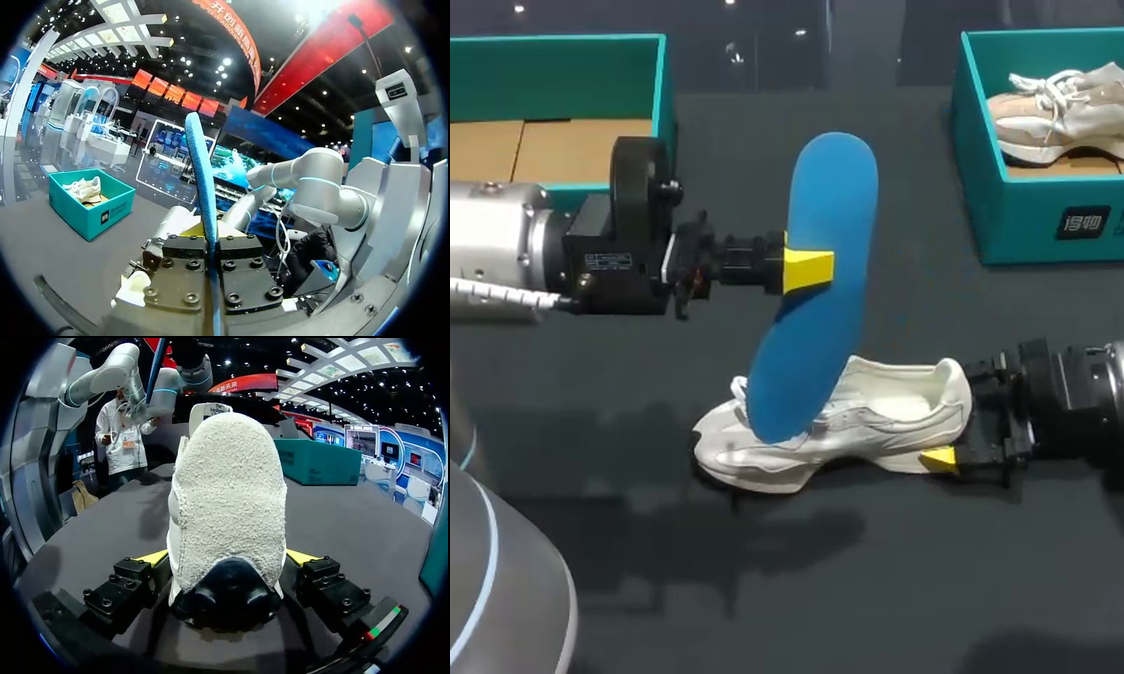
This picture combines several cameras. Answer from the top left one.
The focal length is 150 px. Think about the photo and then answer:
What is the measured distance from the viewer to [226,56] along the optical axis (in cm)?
401.9

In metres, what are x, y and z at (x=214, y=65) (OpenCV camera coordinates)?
(-0.190, -3.825, 4.605)

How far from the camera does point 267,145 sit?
100.16 inches

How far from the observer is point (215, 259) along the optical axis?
87 mm

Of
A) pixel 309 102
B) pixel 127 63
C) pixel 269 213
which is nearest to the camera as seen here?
pixel 269 213

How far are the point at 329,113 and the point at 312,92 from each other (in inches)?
46.39

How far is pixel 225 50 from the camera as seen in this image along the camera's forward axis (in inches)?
149.23

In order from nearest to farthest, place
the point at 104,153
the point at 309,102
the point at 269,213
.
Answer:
the point at 269,213 → the point at 104,153 → the point at 309,102

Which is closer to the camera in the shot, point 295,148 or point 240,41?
point 295,148

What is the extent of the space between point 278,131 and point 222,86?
165.64 inches

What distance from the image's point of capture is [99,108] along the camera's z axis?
415.0 centimetres

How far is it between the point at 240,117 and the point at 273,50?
3.019 meters

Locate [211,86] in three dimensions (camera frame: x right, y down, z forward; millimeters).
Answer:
(-316, -3599, 5823)

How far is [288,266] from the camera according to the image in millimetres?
1174

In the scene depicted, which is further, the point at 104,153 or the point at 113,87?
the point at 113,87

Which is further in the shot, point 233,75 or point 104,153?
point 233,75

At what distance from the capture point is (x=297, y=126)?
587.5cm

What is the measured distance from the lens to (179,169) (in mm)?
5880

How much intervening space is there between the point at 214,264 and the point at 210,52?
223.24 inches

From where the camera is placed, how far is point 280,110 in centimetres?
545.3

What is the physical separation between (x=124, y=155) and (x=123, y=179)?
2023 millimetres

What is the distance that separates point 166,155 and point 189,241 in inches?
248.38

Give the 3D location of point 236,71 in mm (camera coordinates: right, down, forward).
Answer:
(633, -3505, 4588)
